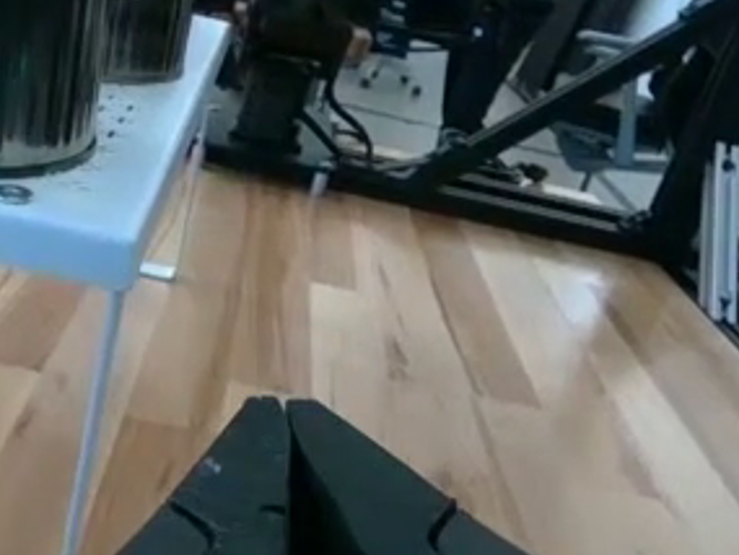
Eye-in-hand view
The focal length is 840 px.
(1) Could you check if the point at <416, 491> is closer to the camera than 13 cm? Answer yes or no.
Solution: Yes
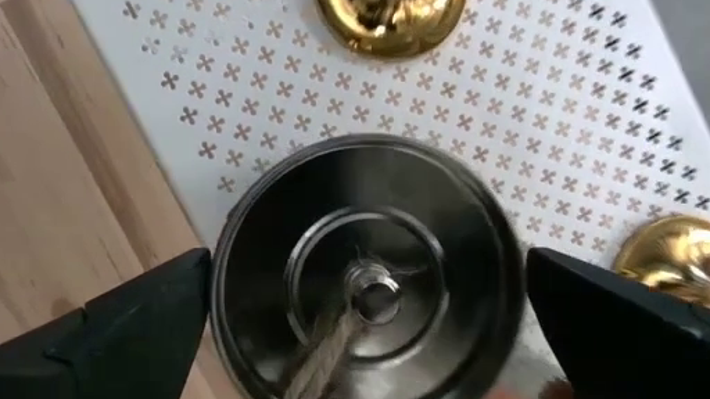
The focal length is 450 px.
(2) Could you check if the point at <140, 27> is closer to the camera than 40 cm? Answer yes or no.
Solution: Yes
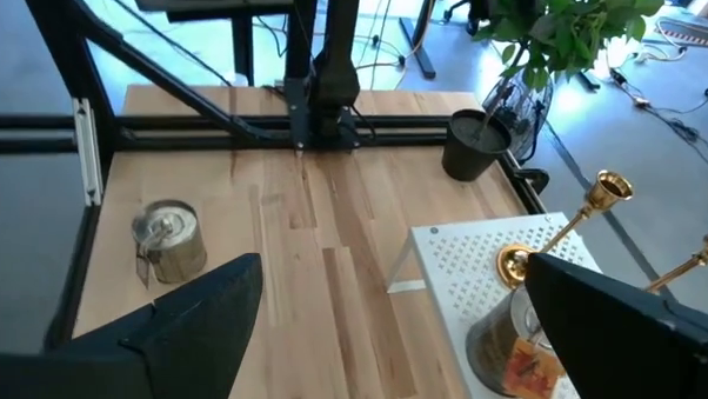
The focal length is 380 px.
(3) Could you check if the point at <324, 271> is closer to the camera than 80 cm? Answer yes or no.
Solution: Yes
